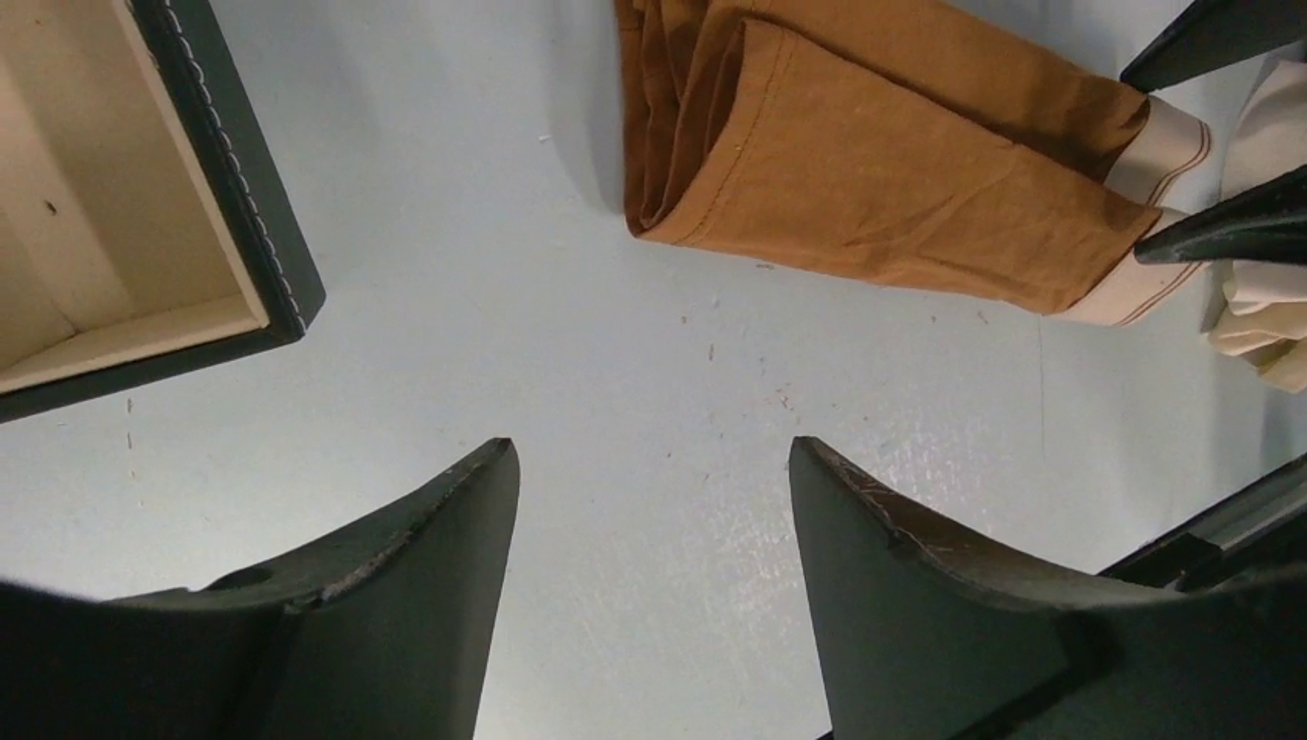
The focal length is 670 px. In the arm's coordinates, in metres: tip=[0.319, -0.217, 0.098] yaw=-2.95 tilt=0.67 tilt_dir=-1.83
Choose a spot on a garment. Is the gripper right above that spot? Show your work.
Garment: at (868, 142)
Spot straight below the gripper: (569, 358)
Gap right in the image ≈ 0.091 m
Gap up in the image ≈ 0.071 m
Image right, in the arm's axes = (cos(yaw), sin(yaw)) = (cos(-2.95), sin(-2.95)) = (-0.982, -0.190)
Image up, in the arm's axes = (-sin(yaw), cos(yaw)) = (0.190, -0.982)
Move = gap right × image right + gap up × image up = 0.091 × (-0.982, -0.190) + 0.071 × (0.190, -0.982) = (-0.076, -0.087) m
New position = tip + move = (0.319, -0.217) + (-0.076, -0.087) = (0.243, -0.304) m
Length of the move = √((-0.076)² + (-0.087)²) = 0.116 m
Lined up (within 0.02 m)? 0.116 ≥ 0.02, so no
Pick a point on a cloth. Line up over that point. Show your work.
Cloth: at (1259, 332)
Spot straight below the gripper: (569, 358)
Gap right in the image ≈ 0.339 m
Gap up in the image ≈ -0.013 m (measured in the arm's xy plane; from this camera angle, the point appears above the landing spot)
Image right, in the arm's axes = (cos(yaw), sin(yaw)) = (cos(-2.95), sin(-2.95)) = (-0.982, -0.190)
Image up, in the arm's axes = (-sin(yaw), cos(yaw)) = (0.190, -0.982)
Move = gap right × image right + gap up × image up = 0.339 × (-0.982, -0.190) + (-0.013) × (0.190, -0.982) = (-0.335, -0.052) m
New position = tip + move = (0.319, -0.217) + (-0.335, -0.052) = (-0.016, -0.269) m
Length of the move = √((-0.335)² + (-0.052)²) = 0.339 m
Lined up before moving (within 0.02 m)? 0.339 ≥ 0.02, so no
